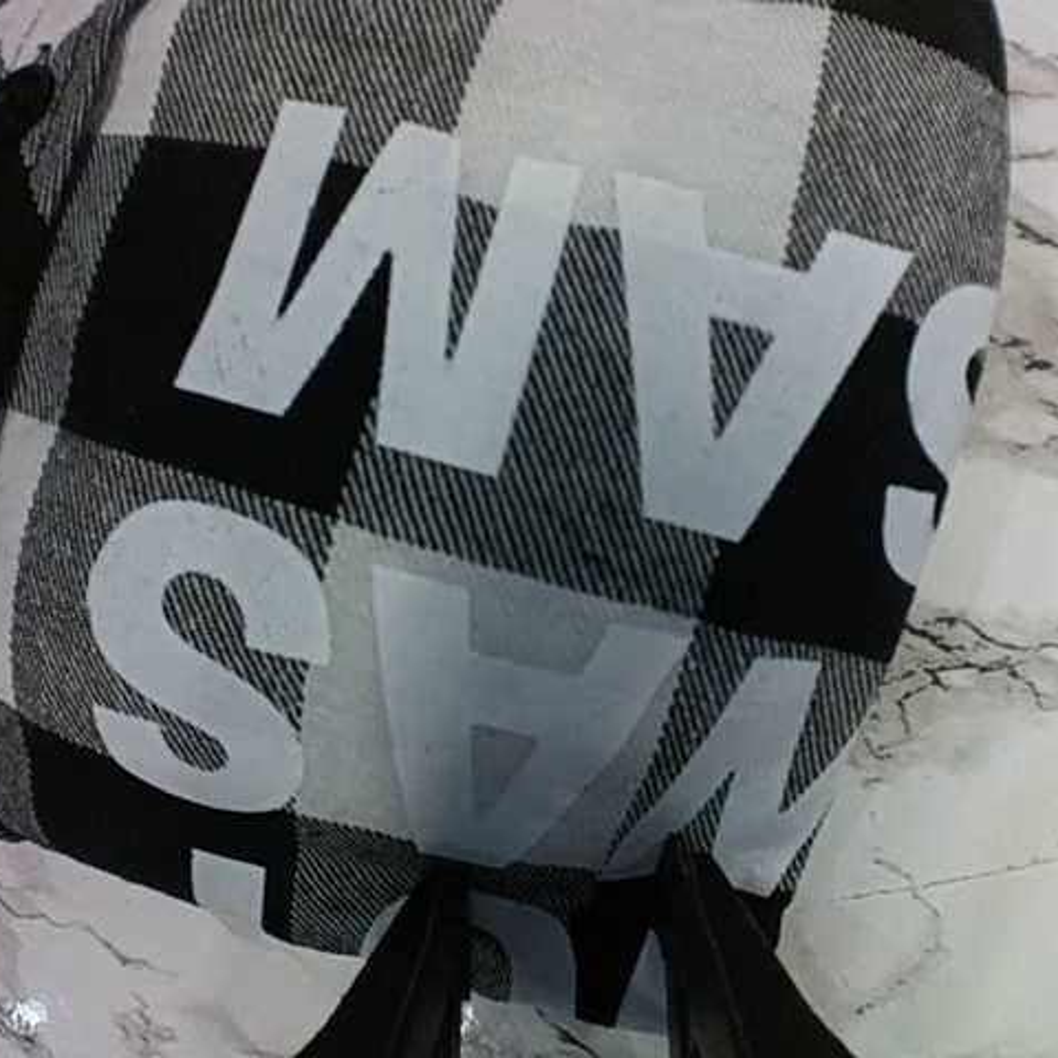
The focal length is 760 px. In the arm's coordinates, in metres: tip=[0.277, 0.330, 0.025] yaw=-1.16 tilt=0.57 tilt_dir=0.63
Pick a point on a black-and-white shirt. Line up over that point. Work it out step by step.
Black-and-white shirt: pixel (413, 413)
Going straight down, the gripper lands at: (556, 908)
Offset right in the picture ≈ -0.011 m
Offset up in the picture ≈ 0.060 m
Picture right, in the arm's axes = (cos(yaw), sin(yaw)) = (cos(-1.16), sin(-1.16)) = (0.399, -0.917)
Picture up, in the arm's axes = (-sin(yaw), cos(yaw)) = (0.917, 0.399)
Move = offset right × picture right + offset up × picture up = -0.011 × (0.399, -0.917) + 0.060 × (0.917, 0.399) = (0.051, 0.034) m
Target = tip + move = (0.277, 0.330) + (0.051, 0.034) = (0.328, 0.364) m
Distance to move = √(0.051² + 0.034²) = 0.061 m
Lined up to begin with (within 0.02 m)? 0.061 ≥ 0.02, so no
